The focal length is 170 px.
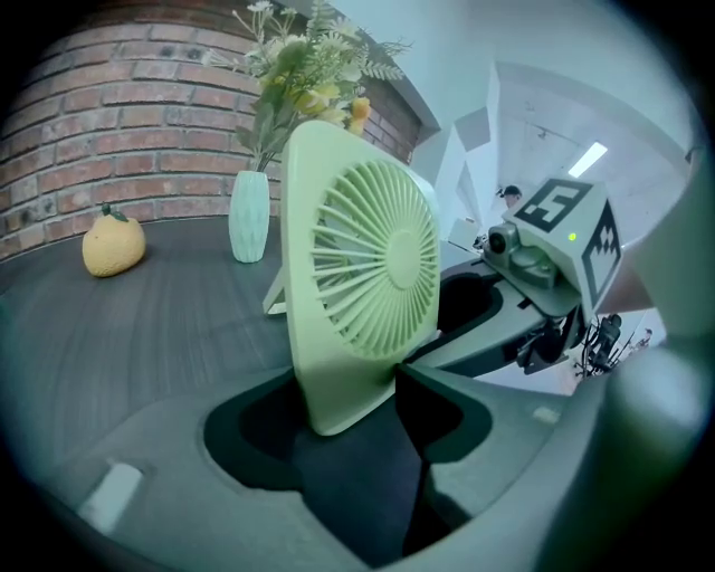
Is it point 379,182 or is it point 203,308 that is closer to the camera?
point 379,182

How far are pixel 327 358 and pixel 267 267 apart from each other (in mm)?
200

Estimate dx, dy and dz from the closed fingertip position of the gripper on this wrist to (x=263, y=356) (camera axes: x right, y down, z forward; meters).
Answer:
(-0.079, 0.004, 0.005)

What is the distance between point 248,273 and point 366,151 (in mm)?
204

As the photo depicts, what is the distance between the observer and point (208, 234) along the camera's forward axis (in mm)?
278

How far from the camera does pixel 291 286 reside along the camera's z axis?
0.205ft

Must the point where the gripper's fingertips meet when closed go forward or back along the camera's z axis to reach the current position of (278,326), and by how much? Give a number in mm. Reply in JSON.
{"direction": "forward", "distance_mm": 36}

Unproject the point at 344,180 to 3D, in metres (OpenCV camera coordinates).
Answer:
(-0.005, -0.049, 0.073)

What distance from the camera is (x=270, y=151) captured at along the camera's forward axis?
0.551ft

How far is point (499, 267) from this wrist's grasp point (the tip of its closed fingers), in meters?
0.130

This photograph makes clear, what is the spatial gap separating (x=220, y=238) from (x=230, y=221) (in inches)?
4.89

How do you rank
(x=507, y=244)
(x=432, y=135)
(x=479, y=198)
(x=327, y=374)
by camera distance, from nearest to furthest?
(x=327, y=374) → (x=507, y=244) → (x=432, y=135) → (x=479, y=198)

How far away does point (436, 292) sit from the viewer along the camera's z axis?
0.121 m

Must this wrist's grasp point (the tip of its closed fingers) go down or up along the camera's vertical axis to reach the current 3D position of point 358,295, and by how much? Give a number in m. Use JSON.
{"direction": "up", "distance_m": 0.047}

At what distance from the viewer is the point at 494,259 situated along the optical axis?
0.386 ft

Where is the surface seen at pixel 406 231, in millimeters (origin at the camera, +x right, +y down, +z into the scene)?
(32, -32, 101)

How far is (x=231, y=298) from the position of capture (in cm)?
15.6

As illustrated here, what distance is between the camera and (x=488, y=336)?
0.268ft

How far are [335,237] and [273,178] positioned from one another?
542 mm

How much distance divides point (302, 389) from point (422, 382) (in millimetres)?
55

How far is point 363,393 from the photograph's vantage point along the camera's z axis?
8.4 centimetres

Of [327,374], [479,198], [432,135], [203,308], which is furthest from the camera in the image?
[479,198]

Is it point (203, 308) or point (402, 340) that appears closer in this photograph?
point (402, 340)

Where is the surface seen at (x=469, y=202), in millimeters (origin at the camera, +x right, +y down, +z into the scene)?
(1859, -1303, 2271)

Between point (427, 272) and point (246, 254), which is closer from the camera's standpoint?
point (427, 272)

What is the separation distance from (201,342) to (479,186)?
111.20 inches

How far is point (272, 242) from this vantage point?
31.8 cm
